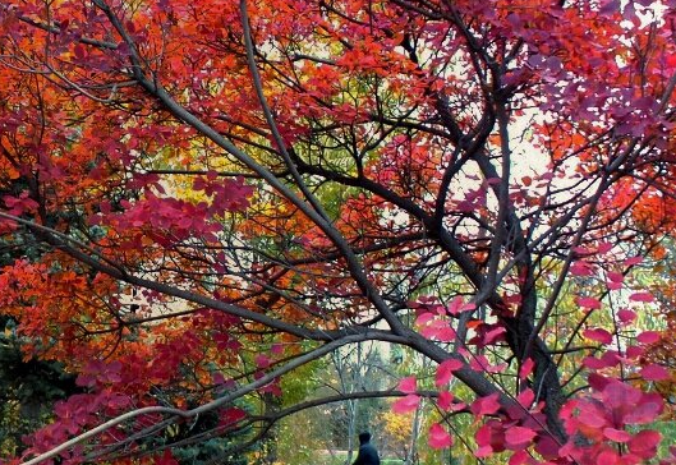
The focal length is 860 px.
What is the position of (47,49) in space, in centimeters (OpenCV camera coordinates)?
(-94, -60, 283)

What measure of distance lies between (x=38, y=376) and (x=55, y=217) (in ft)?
9.63

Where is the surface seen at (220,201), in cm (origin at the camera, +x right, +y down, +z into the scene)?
(-42, -11, 312)

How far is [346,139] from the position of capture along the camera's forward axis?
14.8ft

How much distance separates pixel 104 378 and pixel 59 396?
3723 millimetres

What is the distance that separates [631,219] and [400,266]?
4.40 feet

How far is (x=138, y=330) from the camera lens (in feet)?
20.1

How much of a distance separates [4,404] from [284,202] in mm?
3809

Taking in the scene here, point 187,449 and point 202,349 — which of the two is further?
point 187,449

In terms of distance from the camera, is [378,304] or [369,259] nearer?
[378,304]

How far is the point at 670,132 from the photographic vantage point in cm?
310

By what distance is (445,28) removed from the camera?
372 cm

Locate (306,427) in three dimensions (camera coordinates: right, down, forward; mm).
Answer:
(-479, 2943, 13066)

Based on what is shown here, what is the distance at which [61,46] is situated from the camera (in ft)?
9.33

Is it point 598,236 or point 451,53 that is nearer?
point 451,53

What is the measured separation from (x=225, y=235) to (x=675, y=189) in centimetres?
211

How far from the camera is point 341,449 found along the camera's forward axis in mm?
26792

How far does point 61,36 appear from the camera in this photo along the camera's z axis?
112 inches

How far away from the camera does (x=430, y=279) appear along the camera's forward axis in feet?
18.1

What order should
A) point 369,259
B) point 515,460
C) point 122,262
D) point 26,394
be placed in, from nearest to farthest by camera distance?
point 515,460 < point 122,262 < point 369,259 < point 26,394

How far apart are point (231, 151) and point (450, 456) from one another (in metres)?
3.54

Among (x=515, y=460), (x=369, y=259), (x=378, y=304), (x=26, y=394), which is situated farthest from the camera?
(x=26, y=394)

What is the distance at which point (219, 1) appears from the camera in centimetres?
380
